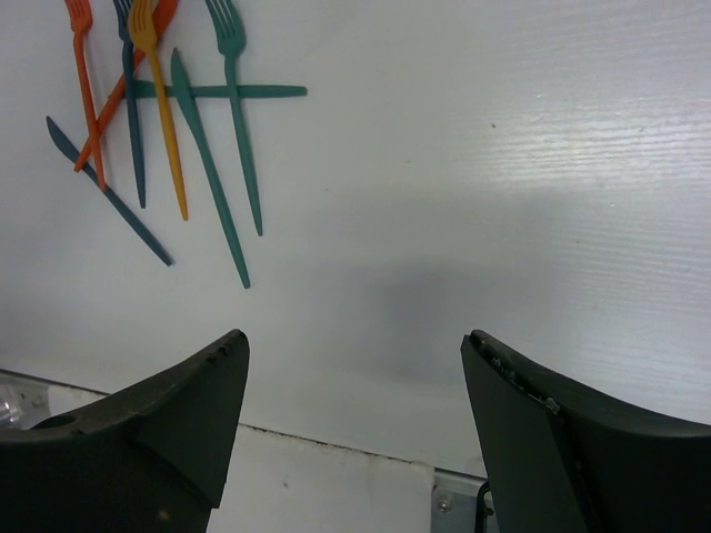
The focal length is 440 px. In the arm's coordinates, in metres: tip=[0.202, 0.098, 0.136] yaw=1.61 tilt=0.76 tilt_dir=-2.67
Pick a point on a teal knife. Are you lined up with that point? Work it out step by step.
Teal knife: at (181, 83)
Where the gripper would land if lowered vertically: (443, 269)
Gap right in the picture ~ -0.200 m
Gap up in the picture ~ 0.135 m
Picture right, in the arm's axes = (cos(yaw), sin(yaw)) = (cos(1.61), sin(1.61)) = (-0.039, 0.999)
Picture up, in the arm's axes = (-sin(yaw), cos(yaw)) = (-0.999, -0.039)
Move = gap right * picture right + gap up * picture up = -0.200 * (-0.039, 0.999) + 0.135 * (-0.999, -0.039) = (-0.127, -0.205) m
New position = tip + move = (0.202, 0.098) + (-0.127, -0.205) = (0.075, -0.107) m
Length of the move = sqrt((-0.127)**2 + (-0.205)**2) = 0.241 m
Lined up (within 0.02 m)? 0.241 >= 0.02, so no
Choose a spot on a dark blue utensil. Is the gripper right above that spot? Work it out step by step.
Dark blue utensil: at (60, 139)
Where the gripper would land if lowered vertically: (443, 269)
Gap right in the picture ~ -0.347 m
Gap up in the picture ~ 0.104 m
Picture right, in the arm's axes = (cos(yaw), sin(yaw)) = (cos(1.61), sin(1.61)) = (-0.039, 0.999)
Picture up, in the arm's axes = (-sin(yaw), cos(yaw)) = (-0.999, -0.039)
Move = gap right * picture right + gap up * picture up = -0.347 * (-0.039, 0.999) + 0.104 * (-0.999, -0.039) = (-0.090, -0.351) m
New position = tip + move = (0.202, 0.098) + (-0.090, -0.351) = (0.112, -0.253) m
Length of the move = sqrt((-0.090)**2 + (-0.351)**2) = 0.362 m
Lined up (within 0.02 m)? 0.362 >= 0.02, so no
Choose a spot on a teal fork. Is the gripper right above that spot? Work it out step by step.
Teal fork: at (226, 17)
Where the gripper would land if lowered vertically: (443, 269)
Gap right in the picture ~ -0.157 m
Gap up in the picture ~ 0.176 m
Picture right, in the arm's axes = (cos(yaw), sin(yaw)) = (cos(1.61), sin(1.61)) = (-0.039, 0.999)
Picture up, in the arm's axes = (-sin(yaw), cos(yaw)) = (-0.999, -0.039)
Move = gap right * picture right + gap up * picture up = -0.157 * (-0.039, 0.999) + 0.176 * (-0.999, -0.039) = (-0.170, -0.164) m
New position = tip + move = (0.202, 0.098) + (-0.170, -0.164) = (0.032, -0.066) m
Length of the move = sqrt((-0.170)**2 + (-0.164)**2) = 0.236 m
Lined up (within 0.02 m)? 0.236 >= 0.02, so no
